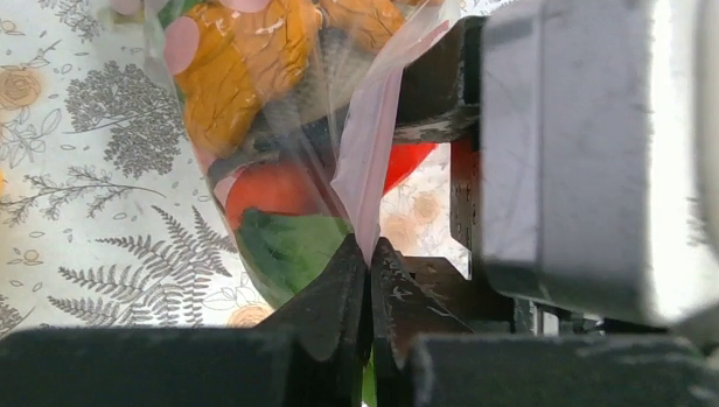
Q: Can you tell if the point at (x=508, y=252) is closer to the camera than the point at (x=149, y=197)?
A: Yes
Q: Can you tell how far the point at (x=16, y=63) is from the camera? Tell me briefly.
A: Estimated at 347 mm.
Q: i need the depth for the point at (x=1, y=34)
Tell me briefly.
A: 344 mm from the camera.
